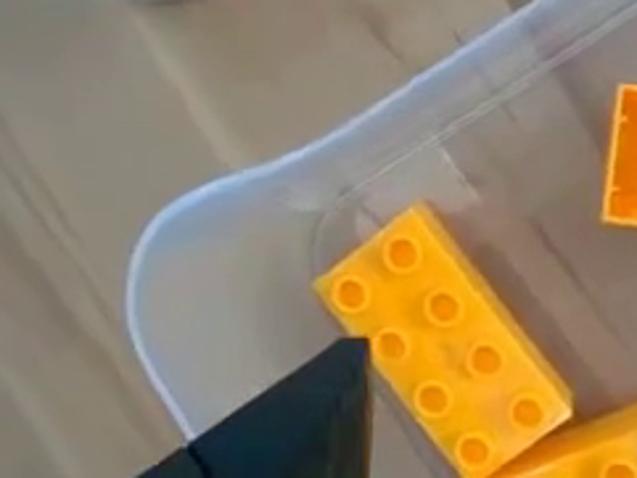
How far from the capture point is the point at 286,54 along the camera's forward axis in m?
0.238

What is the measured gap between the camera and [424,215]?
0.687 ft

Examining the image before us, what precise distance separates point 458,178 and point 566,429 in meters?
0.073

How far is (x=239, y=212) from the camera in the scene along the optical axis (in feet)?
0.806

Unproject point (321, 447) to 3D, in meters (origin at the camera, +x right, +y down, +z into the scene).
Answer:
(0.001, 0.019, 0.080)

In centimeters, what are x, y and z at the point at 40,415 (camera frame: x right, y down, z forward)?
(-7.9, 5.1, 26.7)

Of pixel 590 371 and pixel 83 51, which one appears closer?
pixel 590 371

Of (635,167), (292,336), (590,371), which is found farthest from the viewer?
(292,336)

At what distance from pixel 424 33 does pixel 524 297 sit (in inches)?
2.99

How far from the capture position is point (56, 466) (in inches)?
10.52

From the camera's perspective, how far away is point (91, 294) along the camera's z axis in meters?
0.259

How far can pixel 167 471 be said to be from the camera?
0.243 ft

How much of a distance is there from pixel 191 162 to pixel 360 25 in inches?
2.40

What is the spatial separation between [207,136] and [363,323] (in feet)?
0.243

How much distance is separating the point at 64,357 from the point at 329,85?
0.110 metres

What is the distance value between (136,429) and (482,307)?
0.373 ft

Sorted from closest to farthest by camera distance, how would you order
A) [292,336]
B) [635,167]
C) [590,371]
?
[635,167] → [590,371] → [292,336]

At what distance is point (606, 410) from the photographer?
0.729 ft

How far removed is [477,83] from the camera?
0.732ft

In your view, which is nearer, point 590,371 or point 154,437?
point 590,371

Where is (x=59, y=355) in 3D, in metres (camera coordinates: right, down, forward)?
(-0.073, 0.033, 0.263)

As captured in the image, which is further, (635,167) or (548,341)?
(548,341)

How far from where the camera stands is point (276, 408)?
0.086 metres
